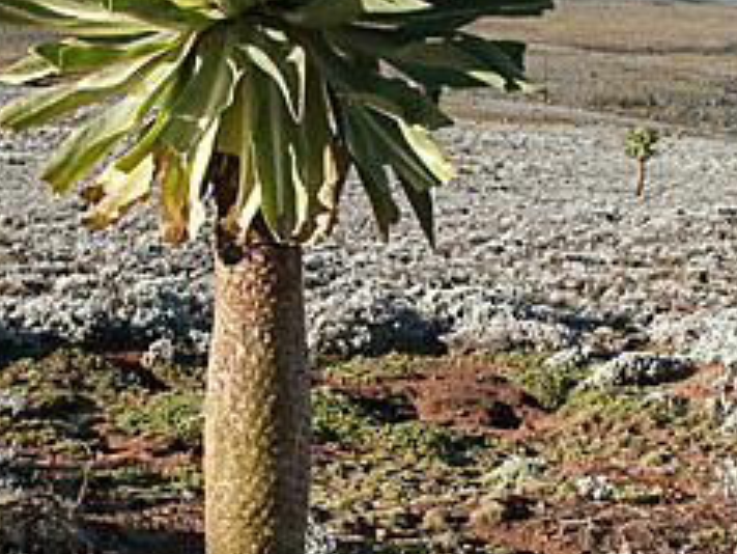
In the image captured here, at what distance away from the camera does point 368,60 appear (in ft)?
15.1

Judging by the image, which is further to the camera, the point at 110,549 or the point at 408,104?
the point at 110,549

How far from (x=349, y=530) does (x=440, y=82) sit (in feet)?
15.4

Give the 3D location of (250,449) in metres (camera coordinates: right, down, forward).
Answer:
(-0.52, 0.76, 4.74)

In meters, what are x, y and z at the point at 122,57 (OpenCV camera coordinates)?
(-1.04, -0.94, 4.46)

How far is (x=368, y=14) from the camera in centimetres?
422

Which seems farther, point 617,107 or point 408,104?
point 617,107

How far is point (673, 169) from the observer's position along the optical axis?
41.6 m

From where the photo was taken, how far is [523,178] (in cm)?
3547

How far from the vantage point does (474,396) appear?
1226cm

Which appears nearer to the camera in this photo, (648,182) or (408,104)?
(408,104)

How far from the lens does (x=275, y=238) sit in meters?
4.49

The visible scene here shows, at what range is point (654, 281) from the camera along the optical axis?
20160 millimetres

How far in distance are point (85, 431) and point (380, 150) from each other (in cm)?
691

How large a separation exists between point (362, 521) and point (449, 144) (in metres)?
34.8

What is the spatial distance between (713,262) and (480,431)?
39.9 feet

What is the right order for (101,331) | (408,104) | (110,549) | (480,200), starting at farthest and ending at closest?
(480,200)
(101,331)
(110,549)
(408,104)

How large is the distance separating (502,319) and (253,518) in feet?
33.2

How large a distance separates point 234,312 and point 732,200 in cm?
3011

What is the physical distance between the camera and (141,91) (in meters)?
4.43

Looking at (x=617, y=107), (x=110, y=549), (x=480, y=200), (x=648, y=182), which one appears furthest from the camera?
(x=617, y=107)

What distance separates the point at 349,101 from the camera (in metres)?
4.56

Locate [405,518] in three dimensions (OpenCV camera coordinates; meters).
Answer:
(0.31, 1.96, 8.62)
